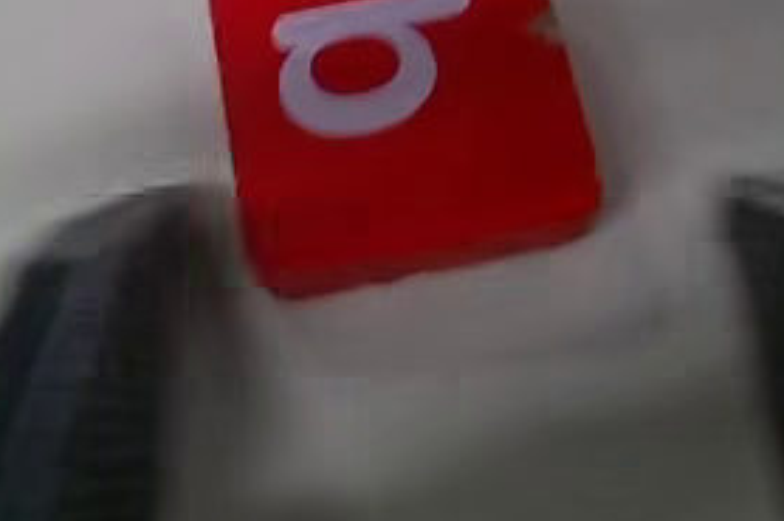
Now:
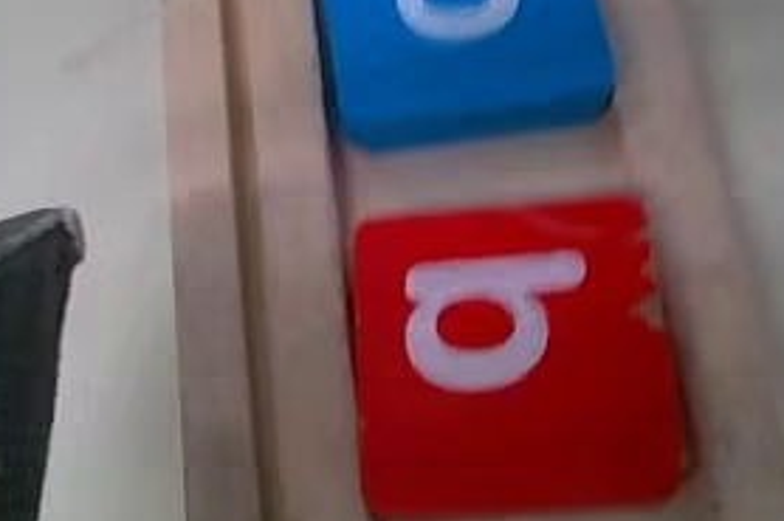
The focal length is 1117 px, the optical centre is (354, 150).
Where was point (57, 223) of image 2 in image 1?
on the gripper
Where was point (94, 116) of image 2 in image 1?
out of view
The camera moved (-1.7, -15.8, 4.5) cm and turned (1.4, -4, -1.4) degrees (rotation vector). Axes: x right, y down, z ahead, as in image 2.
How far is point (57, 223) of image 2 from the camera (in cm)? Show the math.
In image 1: it moves with the camera, so can't triangulate
Depth by eye ~ 9.6 cm
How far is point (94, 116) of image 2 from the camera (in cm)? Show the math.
In image 1: out of view, so can't triangulate
Depth by eye ~ 13.4 cm
